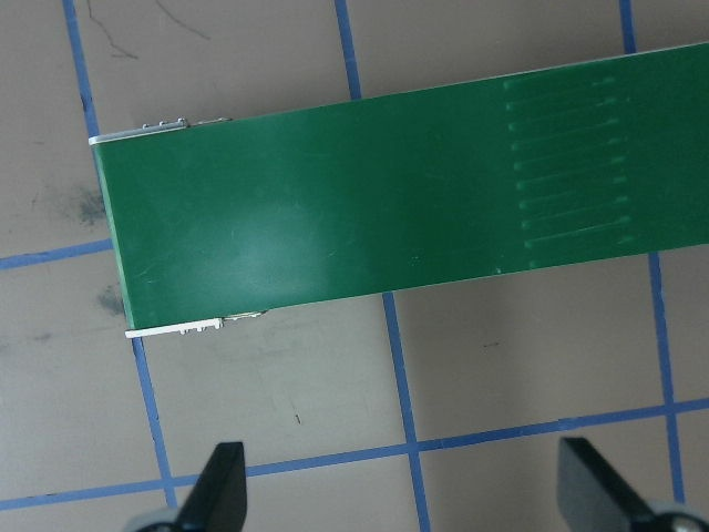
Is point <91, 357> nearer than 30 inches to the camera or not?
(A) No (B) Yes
(B) Yes
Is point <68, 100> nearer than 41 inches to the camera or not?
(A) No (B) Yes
(B) Yes
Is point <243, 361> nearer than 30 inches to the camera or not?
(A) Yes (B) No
(A) Yes
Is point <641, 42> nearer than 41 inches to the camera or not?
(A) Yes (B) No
(A) Yes
